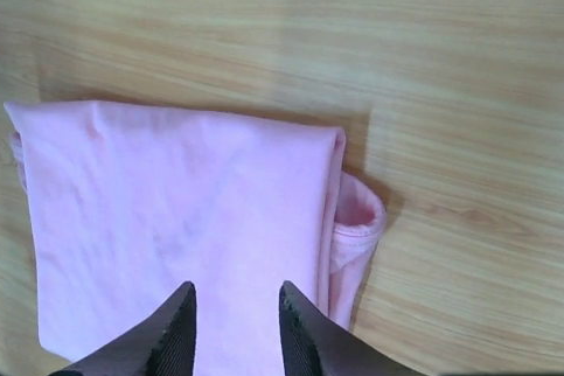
If the gripper were to line up with the pink cloth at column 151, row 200, would it shift left or right? Answer in a sentence.
Answer:
To reach the pink cloth, the hand has to go left.
How far ahead, along the approach direction, is the pink cloth from the gripper fingers (mm)? Answer in a sentence.
Answer:
The remaining forward travel before the fingers are even with the pink cloth is 106 mm.
